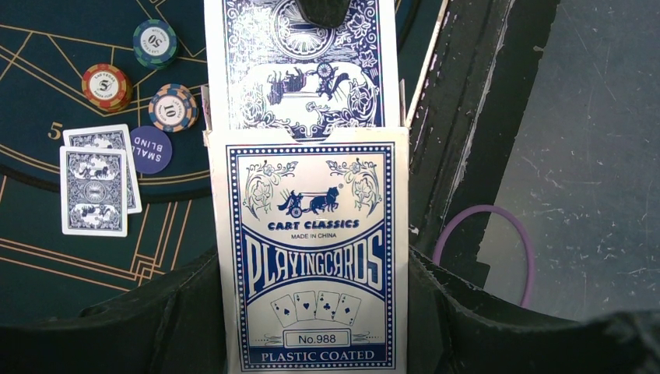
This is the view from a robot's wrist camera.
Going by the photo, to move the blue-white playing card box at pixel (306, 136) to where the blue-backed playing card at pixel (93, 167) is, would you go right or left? left
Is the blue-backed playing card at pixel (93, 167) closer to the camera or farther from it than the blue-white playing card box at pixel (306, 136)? farther
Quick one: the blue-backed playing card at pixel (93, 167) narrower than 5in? yes
